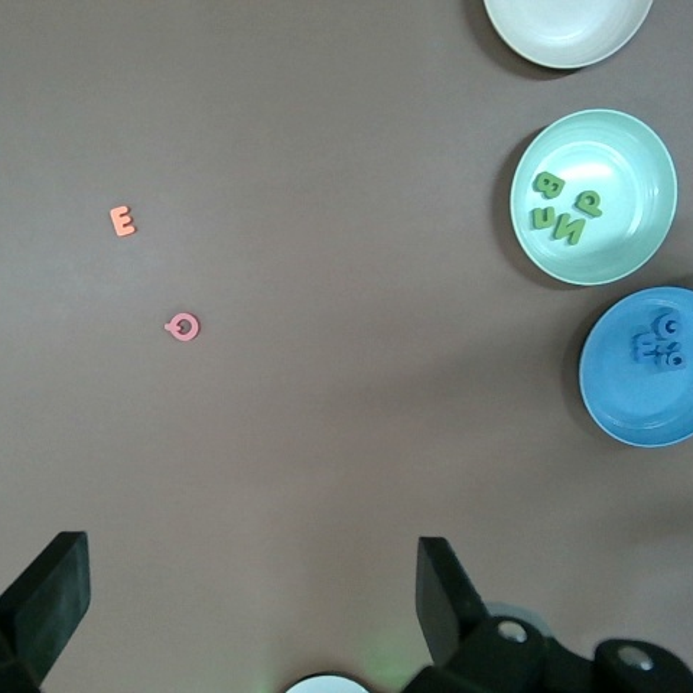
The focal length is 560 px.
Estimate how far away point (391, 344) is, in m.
0.679
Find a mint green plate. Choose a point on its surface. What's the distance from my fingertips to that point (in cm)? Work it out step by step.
Where the fingertips would meet: at (253, 564), depth ≈ 16.4 cm
Mint green plate: at (604, 202), depth ≈ 66.2 cm
Ahead = object depth - fingertip depth = 66.2 - 16.4 = 49.8 cm
Right of the fingertips ≈ 38.6 cm
Down from the fingertips ≈ -24.1 cm
Straight-line distance = √(ahead² + right² + down²) = √(49.8² + 38.6² + (-24.1)²) = 67.5 cm
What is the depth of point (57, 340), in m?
0.660
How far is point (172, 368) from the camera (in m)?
0.671
